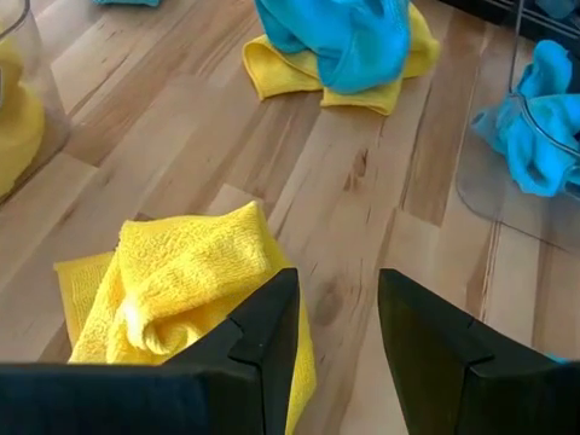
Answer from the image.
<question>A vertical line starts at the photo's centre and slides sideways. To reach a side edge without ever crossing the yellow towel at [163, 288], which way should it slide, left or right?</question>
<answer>right</answer>
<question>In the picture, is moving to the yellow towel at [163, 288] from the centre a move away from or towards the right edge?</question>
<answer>away from</answer>
